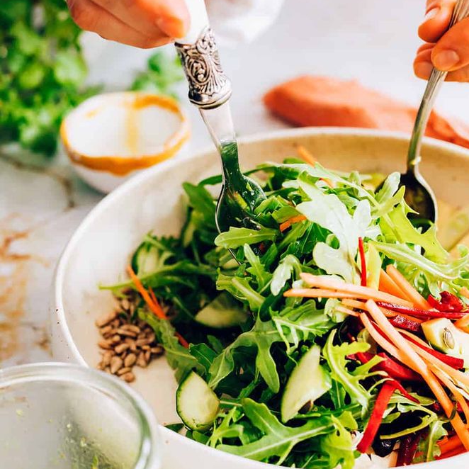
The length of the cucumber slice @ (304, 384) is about 3.8 centimeters.
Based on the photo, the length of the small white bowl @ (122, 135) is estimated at 8.7 centimeters.
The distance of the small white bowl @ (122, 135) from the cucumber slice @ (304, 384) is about 33.8 centimeters.
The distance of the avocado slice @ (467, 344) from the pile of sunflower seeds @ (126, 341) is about 18.9 centimeters.
